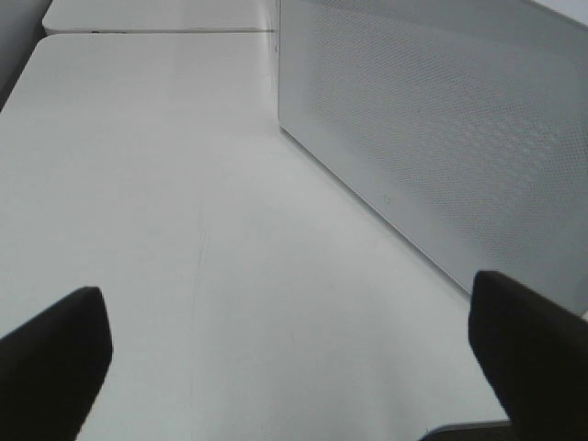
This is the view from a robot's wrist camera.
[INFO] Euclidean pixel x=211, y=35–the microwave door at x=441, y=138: 0.451 metres.
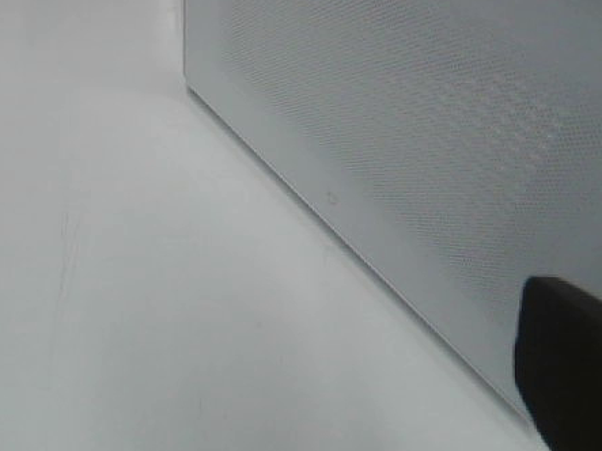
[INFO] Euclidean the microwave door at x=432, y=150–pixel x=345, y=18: 0.083 metres.
